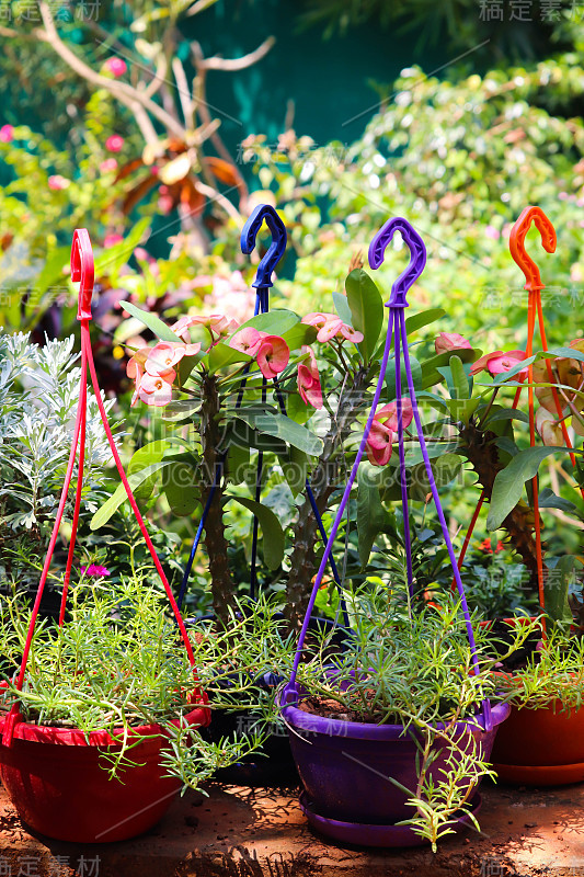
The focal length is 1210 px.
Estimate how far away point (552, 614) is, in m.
1.32
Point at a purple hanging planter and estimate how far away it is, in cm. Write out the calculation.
Pixel: (377, 748)
Opposite edges: (368, 844), (408, 226)
Apparent size = √((408 - 368)² + (844 - 226)²) = 619 px
Real size ≈ 57.6 cm
Distance from the camera = focal length · real size / apparent size = 1210 · 57.6 / 619 = 112.6 cm
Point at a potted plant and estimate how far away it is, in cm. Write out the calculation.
Pixel: (396, 722)
Opposite edges: (369, 843), (422, 598)
Apparent size = √((422 - 369)² + (843 - 598)²) = 251 px
Real size ≈ 23.4 cm
Distance from the camera = focal length · real size / apparent size = 1210 · 23.4 / 251 = 112.8 cm
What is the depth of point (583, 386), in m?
1.31
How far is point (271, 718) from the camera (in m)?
1.15
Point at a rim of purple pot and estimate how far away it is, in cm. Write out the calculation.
Pixel: (370, 728)
Opposite edges: (285, 719), (500, 724)
Apparent size = √((500 - 285)² + (724 - 719)²) = 215 px
Real size ≈ 19.6 cm
Distance from the camera = focal length · real size / apparent size = 1210 · 19.6 / 215 = 110.3 cm
